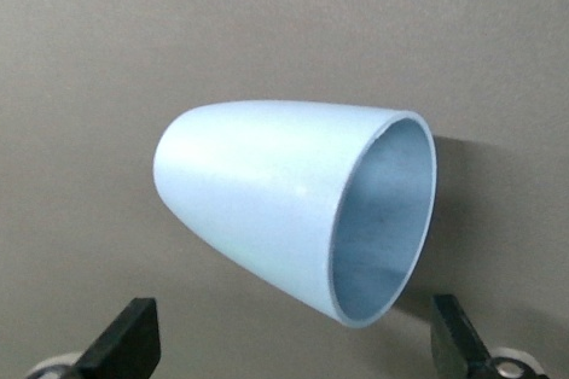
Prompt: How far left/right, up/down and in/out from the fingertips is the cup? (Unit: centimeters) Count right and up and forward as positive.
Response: 0.7, 5.2, -2.6

